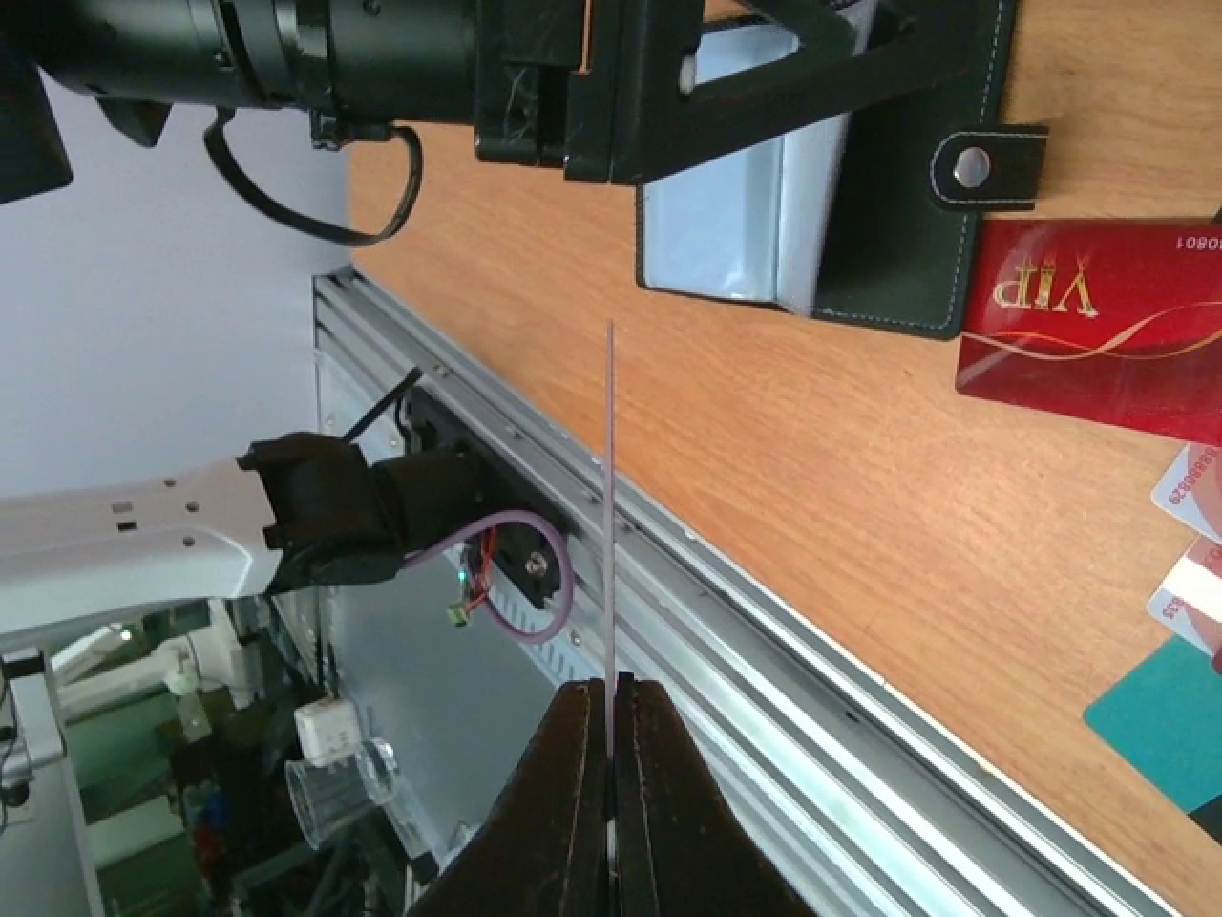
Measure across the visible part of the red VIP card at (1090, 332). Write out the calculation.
Physical span ~ 5.4 cm
Edge pixels: (1089, 418), (1092, 222)
Apparent span = sqrt((1092 - 1089)**2 + (418 - 222)**2) = 196 px
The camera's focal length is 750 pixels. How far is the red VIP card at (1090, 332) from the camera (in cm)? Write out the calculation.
Distance from the camera = focal length * physical span / apparent span = 750 * 5.4 / 196 = 20.7 cm
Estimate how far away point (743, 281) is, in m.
0.29
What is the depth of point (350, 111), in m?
0.18
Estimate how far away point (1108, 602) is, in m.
0.22
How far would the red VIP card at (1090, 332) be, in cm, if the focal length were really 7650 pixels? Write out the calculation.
Distance from the camera = focal length * physical span / apparent span = 7650 * 5.4 / 196 = 210.8 cm
